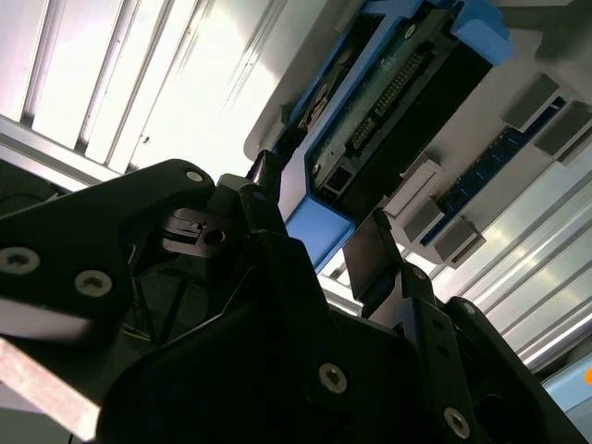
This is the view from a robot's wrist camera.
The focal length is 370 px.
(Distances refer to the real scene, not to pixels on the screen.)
the spot at pixel 499,94 ↔ the spot at pixel 215,415 distance: 28.0 centimeters
range the spot at pixel 347,212 to the spot at pixel 455,278: 26.6 centimeters
the spot at pixel 577,61 / the spot at pixel 447,362 distance: 10.6 centimeters
the spot at pixel 208,157 z distance from camera: 28.7 centimeters
nearest to cam (the spot at pixel 499,94|the spot at pixel 577,61): the spot at pixel 577,61
viewer distance to the spot at pixel 347,212: 13.3 centimeters
the spot at pixel 447,362 depth estimate: 8.2 centimeters
distance camera to the spot at pixel 215,415: 5.8 centimeters
